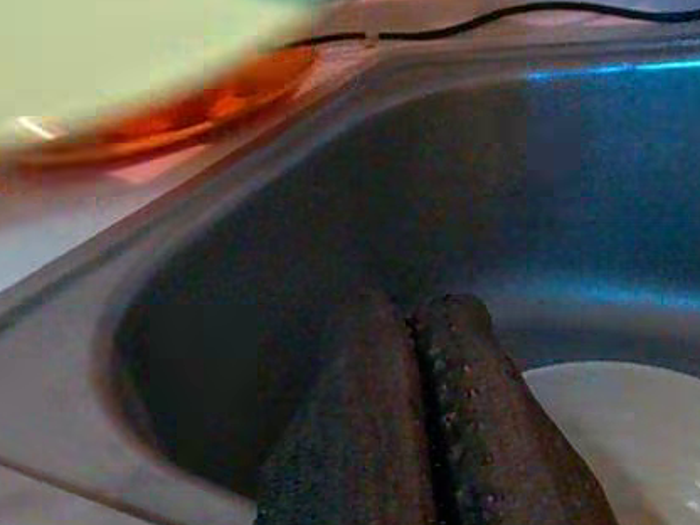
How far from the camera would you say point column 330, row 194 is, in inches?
approximately 13.9 inches
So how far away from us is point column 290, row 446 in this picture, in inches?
approximately 2.7 inches
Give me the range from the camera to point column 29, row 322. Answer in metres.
approximately 0.227 metres
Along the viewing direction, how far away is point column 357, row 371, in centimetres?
approximately 7.3 centimetres
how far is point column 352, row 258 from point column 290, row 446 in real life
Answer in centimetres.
approximately 29.8 centimetres
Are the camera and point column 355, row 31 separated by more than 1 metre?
no
